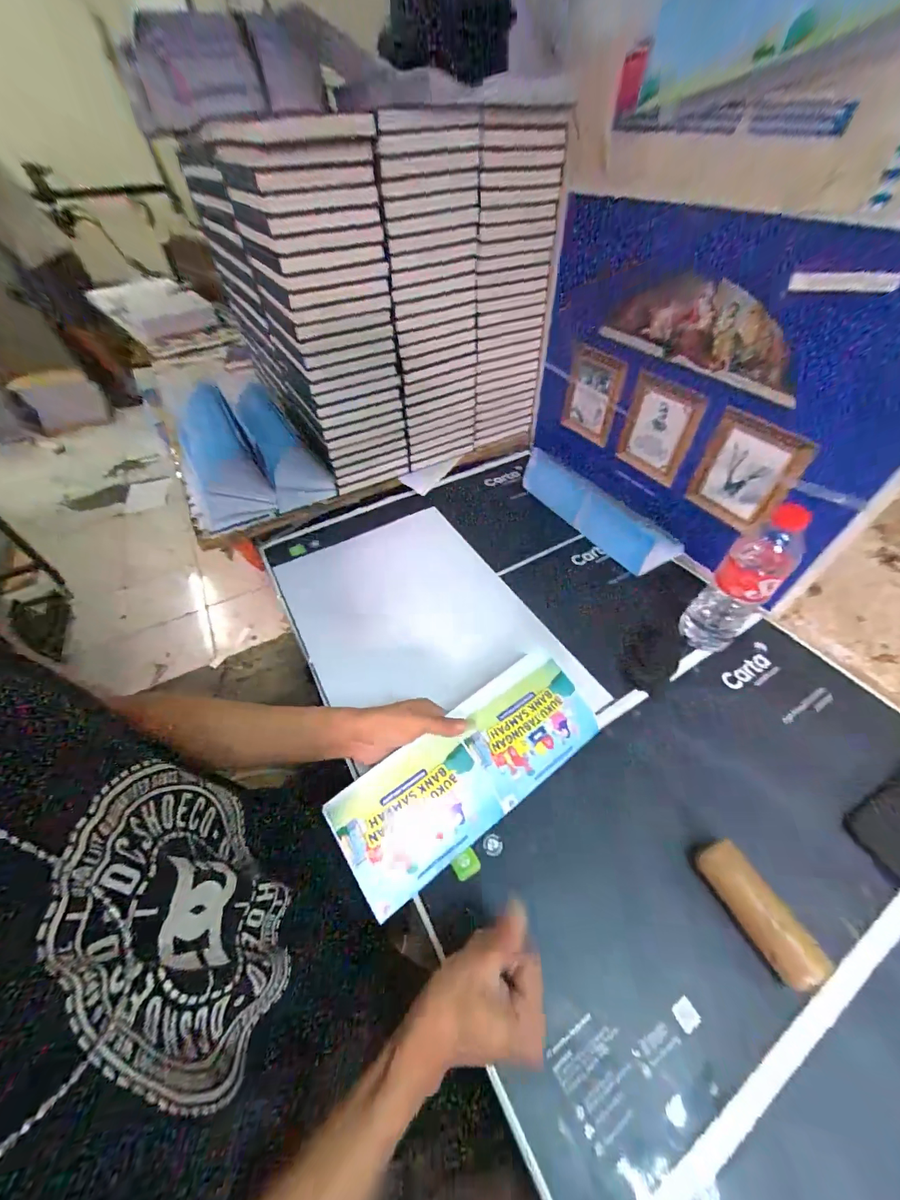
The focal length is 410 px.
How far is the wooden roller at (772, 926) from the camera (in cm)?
37.4
